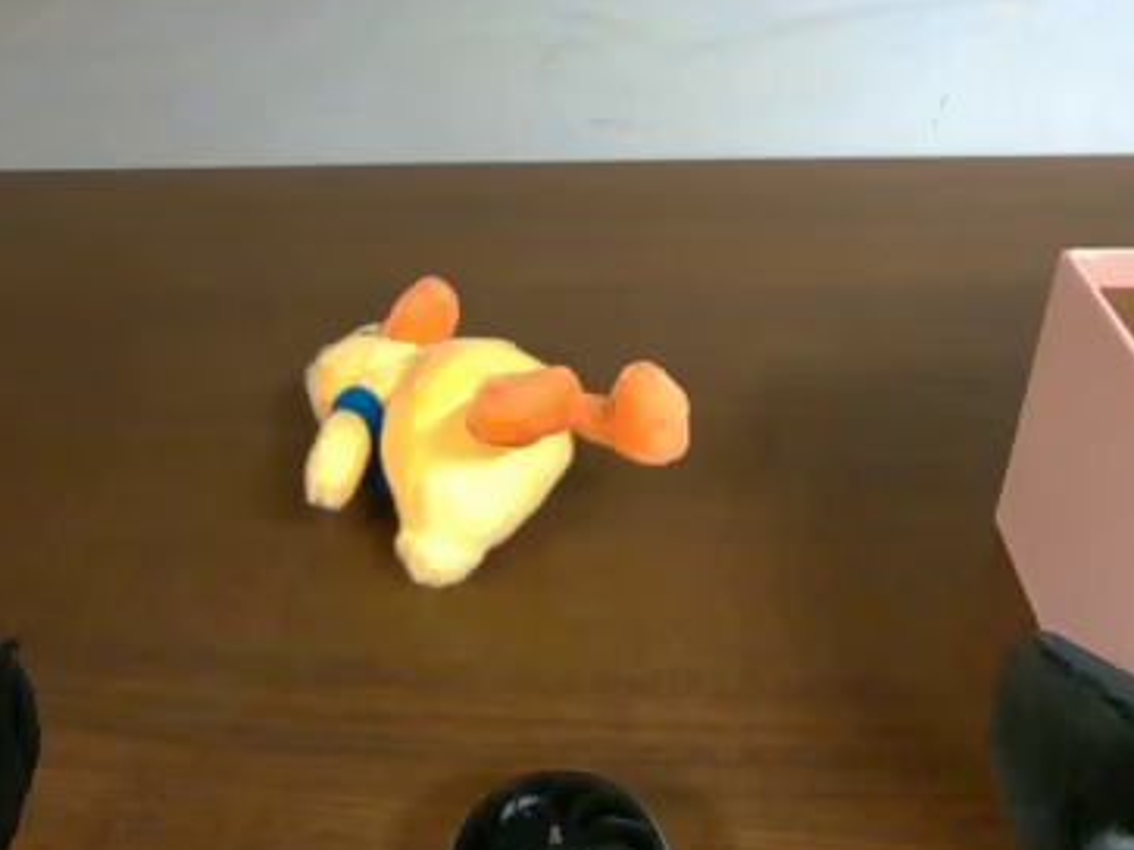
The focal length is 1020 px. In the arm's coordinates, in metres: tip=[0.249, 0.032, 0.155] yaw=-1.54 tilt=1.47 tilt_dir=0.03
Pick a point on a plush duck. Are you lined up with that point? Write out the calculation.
Plush duck: pixel (448, 414)
Spot straight below the gripper: below the picture
Gap right in the picture ~ -0.028 m
Gap up in the picture ~ 0.194 m
Picture right, in the arm's axes = (cos(yaw), sin(yaw)) = (cos(-1.54), sin(-1.54)) = (0.031, -1.000)
Picture up, in the arm's axes = (-sin(yaw), cos(yaw)) = (1.000, 0.031)
Move = gap right * picture right + gap up * picture up = -0.028 * (0.031, -1.000) + 0.194 * (1.000, 0.031) = (0.193, 0.034) m
Target = tip + move = (0.249, 0.032) + (0.193, 0.034) = (0.442, 0.066) m
Length of the move = sqrt(0.193**2 + 0.034**2) = 0.196 m
Lined up (within 0.02 m)? 0.196 >= 0.02, so no
